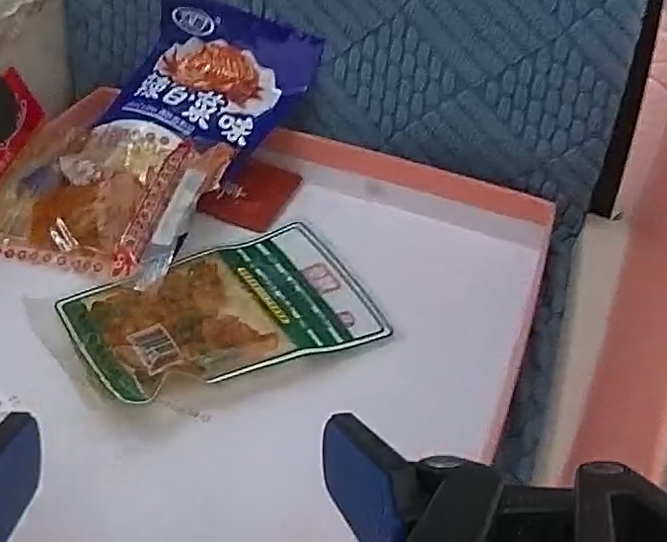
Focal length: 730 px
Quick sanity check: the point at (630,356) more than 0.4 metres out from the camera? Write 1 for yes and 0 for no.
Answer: 0
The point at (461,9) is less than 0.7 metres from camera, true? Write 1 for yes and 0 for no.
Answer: 1
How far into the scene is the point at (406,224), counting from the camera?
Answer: Approx. 0.431 metres.
